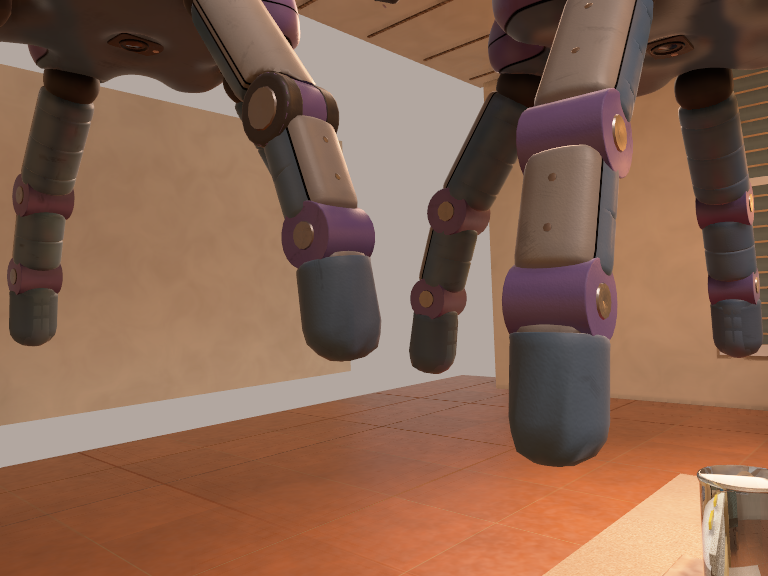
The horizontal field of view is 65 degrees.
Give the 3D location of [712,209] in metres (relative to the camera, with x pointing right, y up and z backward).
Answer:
(0.156, 0.037, -0.287)

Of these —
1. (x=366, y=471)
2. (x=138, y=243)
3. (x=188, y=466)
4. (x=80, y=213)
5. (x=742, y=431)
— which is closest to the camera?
(x=366, y=471)

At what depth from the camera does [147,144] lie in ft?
19.576

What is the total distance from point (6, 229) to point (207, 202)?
6.324 feet

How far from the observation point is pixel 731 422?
4.032 meters

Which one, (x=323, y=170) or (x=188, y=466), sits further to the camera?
(x=188, y=466)

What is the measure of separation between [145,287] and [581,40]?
6.207m

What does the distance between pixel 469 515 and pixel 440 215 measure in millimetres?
2459

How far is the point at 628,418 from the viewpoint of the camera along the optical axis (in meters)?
4.284

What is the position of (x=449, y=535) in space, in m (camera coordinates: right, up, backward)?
(0.249, -0.942, -2.306)

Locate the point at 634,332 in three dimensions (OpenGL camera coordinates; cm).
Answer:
(206.5, -36.7, -499.2)

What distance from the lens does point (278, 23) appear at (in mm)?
251

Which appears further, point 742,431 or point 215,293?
point 215,293

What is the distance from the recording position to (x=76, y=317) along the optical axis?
5.413m

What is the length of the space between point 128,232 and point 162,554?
419.5 centimetres

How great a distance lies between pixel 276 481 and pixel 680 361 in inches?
131.70

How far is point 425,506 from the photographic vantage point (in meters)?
2.637

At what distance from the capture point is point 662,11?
0.629ft

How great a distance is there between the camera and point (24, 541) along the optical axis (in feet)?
7.915

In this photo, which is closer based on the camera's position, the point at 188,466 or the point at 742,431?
the point at 188,466

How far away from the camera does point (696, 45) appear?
222 mm

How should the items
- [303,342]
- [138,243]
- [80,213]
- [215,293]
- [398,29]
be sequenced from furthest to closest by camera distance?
[303,342] → [215,293] → [138,243] → [80,213] → [398,29]

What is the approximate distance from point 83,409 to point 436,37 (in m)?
4.432
